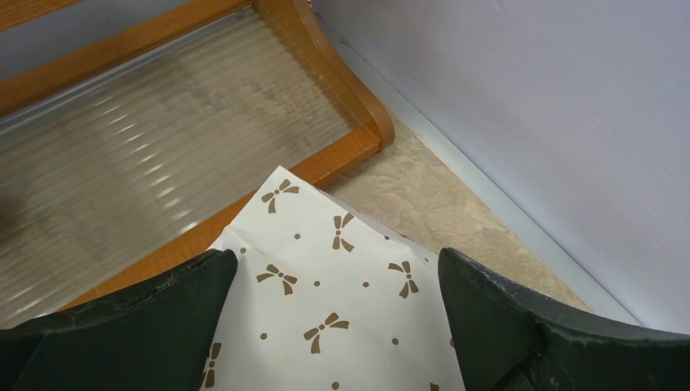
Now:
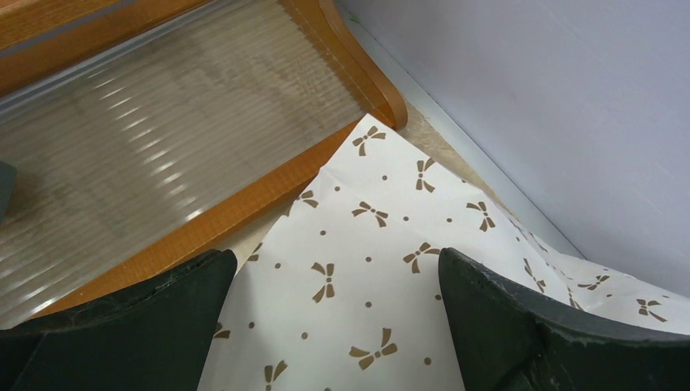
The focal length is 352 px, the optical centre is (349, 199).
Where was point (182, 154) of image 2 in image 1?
[166, 175]
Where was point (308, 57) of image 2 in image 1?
[296, 77]
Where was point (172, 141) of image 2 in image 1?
[156, 162]
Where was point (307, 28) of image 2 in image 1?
[294, 50]
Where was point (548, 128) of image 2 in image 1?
[541, 139]
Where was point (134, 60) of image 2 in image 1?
[123, 84]
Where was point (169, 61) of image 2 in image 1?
[158, 84]
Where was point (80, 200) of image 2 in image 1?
[60, 223]
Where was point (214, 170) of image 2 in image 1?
[197, 191]
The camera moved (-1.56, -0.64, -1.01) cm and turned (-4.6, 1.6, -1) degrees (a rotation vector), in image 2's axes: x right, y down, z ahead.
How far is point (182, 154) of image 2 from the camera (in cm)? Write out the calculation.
Same point in image 1: (166, 175)
Lens distortion: small
Without the rotation = (166, 175) rotated by (4.6, -1.6, 1) degrees = (152, 142)
Parallax in x = 152 - 182 = -30 px
Pixels from centre = 152 - 349 = -197 px
Depth = (focal length · move right - pixels from centre · move ahead) / parallax = (352 · (-1.56) - (-197) · (-1.01)) / (-30) = (-549.12 - 198.97) / (-30) = -748.09 / (-30) = 24.9 cm
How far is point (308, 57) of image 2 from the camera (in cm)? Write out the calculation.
Same point in image 1: (296, 77)
Lens distortion: small
Without the rotation = (296, 77) rotated by (4.6, -1.6, 1) degrees = (286, 43)
Parallax in x = 286 - 308 = -22 px
Pixels from centre = 286 - 349 = -63 px
Depth = (focal length · move right - pixels from centre · move ahead) / parallax = (352 · (-1.56) - (-63) · (-1.01)) / (-22) = (-549.12 - 63.63) / (-22) = -612.75 / (-22) = 27.9 cm
